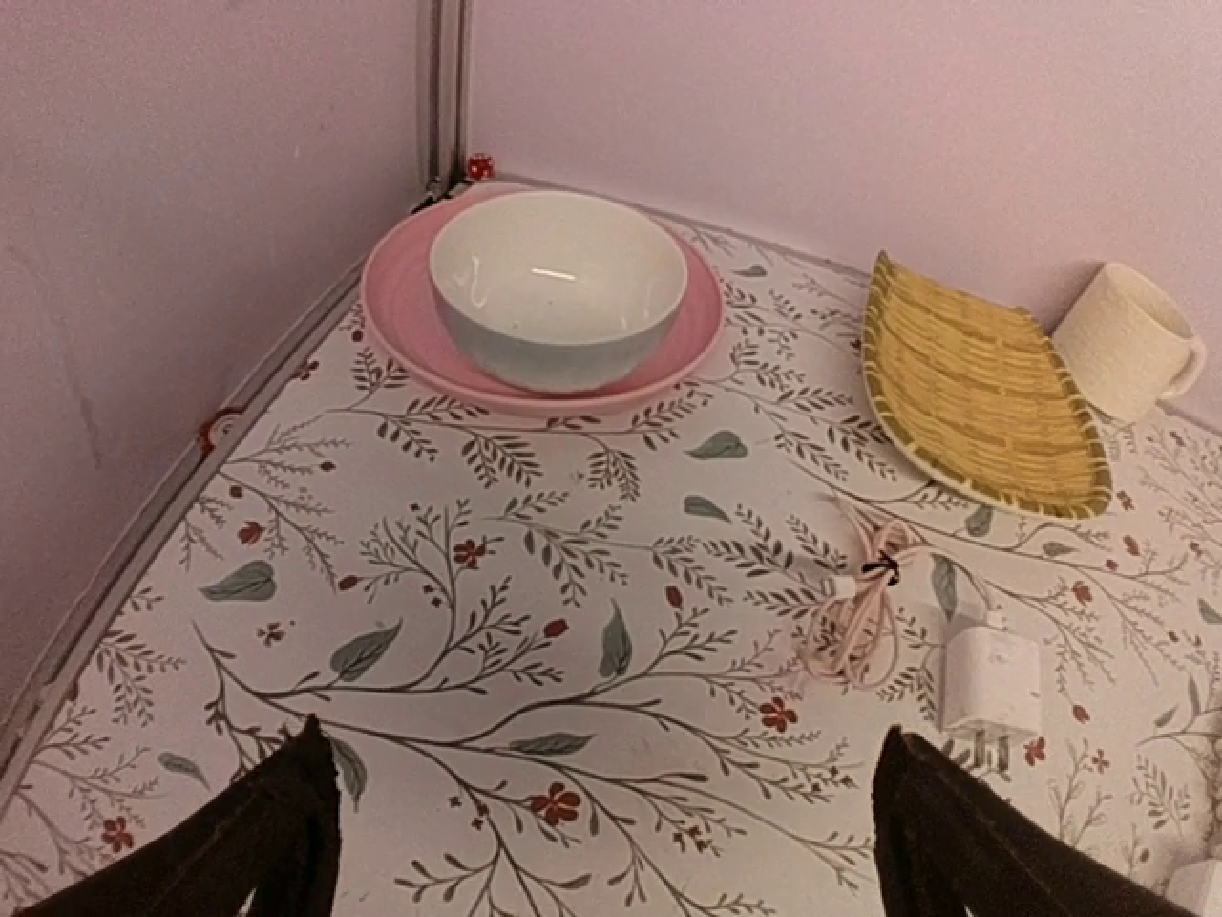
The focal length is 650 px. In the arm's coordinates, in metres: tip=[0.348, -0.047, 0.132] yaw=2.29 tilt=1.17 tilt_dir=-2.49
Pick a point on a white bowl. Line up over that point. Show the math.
White bowl: pixel (556, 342)
Where the gripper would land: (551, 854)
Gap right in the image ≈ -0.011 m
Gap up in the image ≈ 0.170 m
Image right, in the arm's axes = (cos(yaw), sin(yaw)) = (cos(2.29), sin(2.29)) = (-0.659, 0.752)
Image up, in the arm's axes = (-sin(yaw), cos(yaw)) = (-0.752, -0.659)
Move = gap right * image right + gap up * image up = -0.011 * (-0.659, 0.752) + 0.170 * (-0.752, -0.659) = (-0.121, -0.120) m
Target = tip + move = (0.348, -0.047) + (-0.121, -0.120) = (0.227, -0.167) m
Distance to move = sqrt((-0.121)^2 + (-0.120)^2) = 0.170 m
Lined up already (within 0.02 m)? 0.170 >= 0.02, so no
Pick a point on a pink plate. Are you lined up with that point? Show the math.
Pink plate: pixel (392, 308)
Where the gripper would land: (551, 854)
Gap right in the image ≈ -0.096 m
Gap up in the image ≈ 0.244 m
Image right, in the arm's axes = (cos(yaw), sin(yaw)) = (cos(2.29), sin(2.29)) = (-0.659, 0.752)
Image up, in the arm's axes = (-sin(yaw), cos(yaw)) = (-0.752, -0.659)
Move = gap right * image right + gap up * image up = -0.096 * (-0.659, 0.752) + 0.244 * (-0.752, -0.659) = (-0.120, -0.233) m
Target = tip + move = (0.348, -0.047) + (-0.120, -0.233) = (0.228, -0.280) m
Distance to move = sqrt((-0.120)^2 + (-0.233)^2) = 0.262 m
Lined up (within 0.02 m)? 0.262 >= 0.02, so no
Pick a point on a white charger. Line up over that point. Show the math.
White charger: pixel (993, 681)
Where the gripper would land: (551, 854)
Gap right in the image ≈ 0.171 m
Gap up in the image ≈ 0.051 m
Image right, in the arm's axes = (cos(yaw), sin(yaw)) = (cos(2.29), sin(2.29)) = (-0.659, 0.752)
Image up, in the arm's axes = (-sin(yaw), cos(yaw)) = (-0.752, -0.659)
Move = gap right * image right + gap up * image up = 0.171 * (-0.659, 0.752) + 0.051 * (-0.752, -0.659) = (-0.151, 0.095) m
Target = tip + move = (0.348, -0.047) + (-0.151, 0.095) = (0.197, 0.048) m
Distance to move = sqrt((-0.151)^2 + 0.095^2) = 0.178 m
Lined up already (within 0.02 m)? 0.178 >= 0.02, so no
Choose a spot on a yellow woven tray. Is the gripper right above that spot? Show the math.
Yellow woven tray: pixel (978, 392)
Where the gripper would land: (551, 854)
Gap right in the image ≈ 0.254 m
Gap up in the image ≈ 0.243 m
Image right, in the arm's axes = (cos(yaw), sin(yaw)) = (cos(2.29), sin(2.29)) = (-0.659, 0.752)
Image up, in the arm's axes = (-sin(yaw), cos(yaw)) = (-0.752, -0.659)
Move = gap right * image right + gap up * image up = 0.254 * (-0.659, 0.752) + 0.243 * (-0.752, -0.659) = (-0.350, 0.031) m
Target = tip + move = (0.348, -0.047) + (-0.350, 0.031) = (-0.002, -0.016) m
Distance to move = sqrt((-0.350)^2 + 0.031^2) = 0.351 m
Lined up (within 0.02 m)? 0.351 >= 0.02, so no
